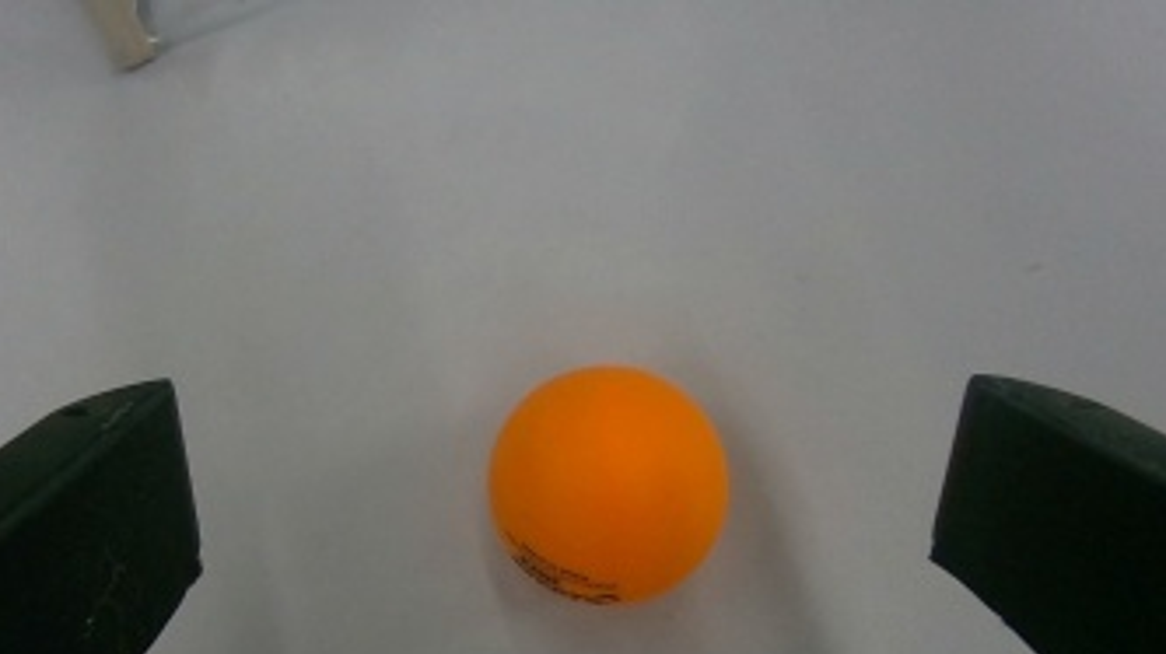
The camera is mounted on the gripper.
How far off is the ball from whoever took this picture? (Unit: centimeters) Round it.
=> About 11 cm.
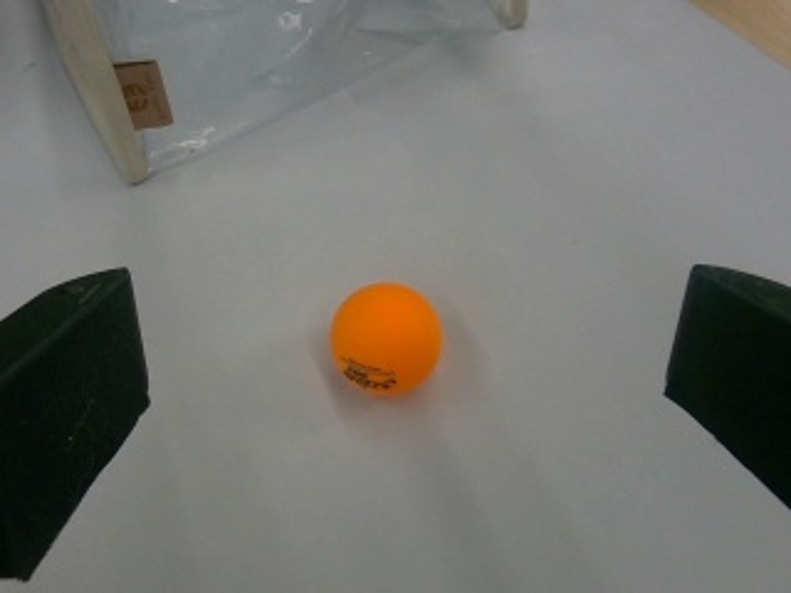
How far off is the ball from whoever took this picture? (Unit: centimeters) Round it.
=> About 18 cm.
